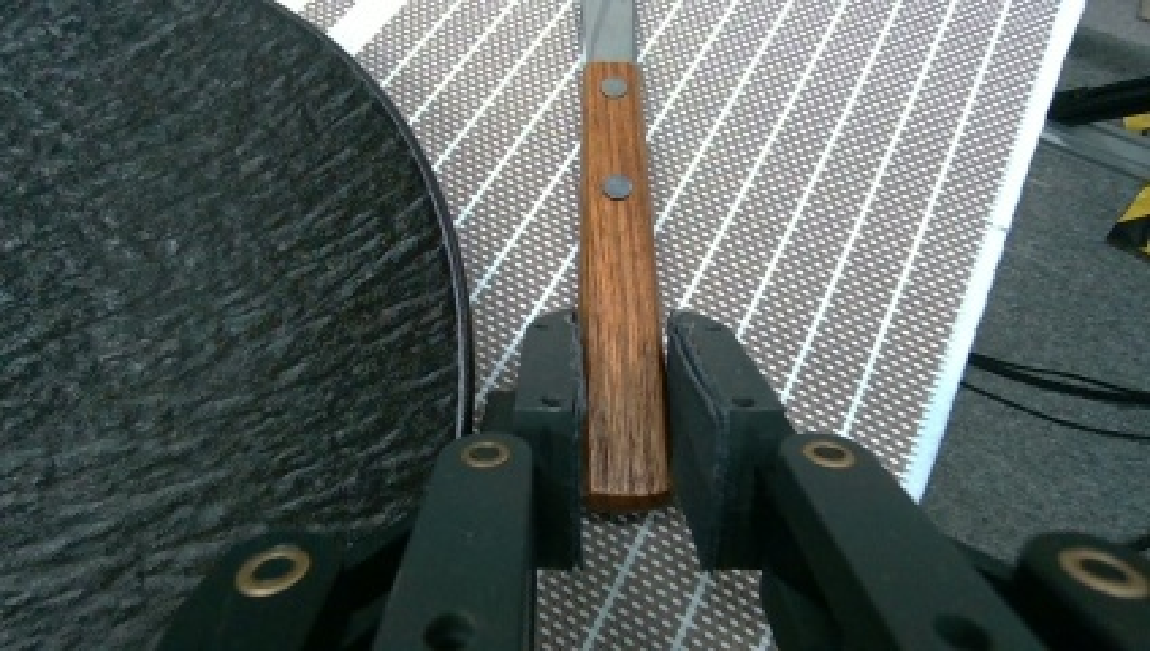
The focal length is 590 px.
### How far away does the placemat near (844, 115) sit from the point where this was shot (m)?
About 0.141 metres

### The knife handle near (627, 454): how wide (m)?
About 0.013 metres

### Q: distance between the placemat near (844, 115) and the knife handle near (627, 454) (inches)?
About 4.1 inches

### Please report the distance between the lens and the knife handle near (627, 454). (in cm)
About 8.7 centimetres

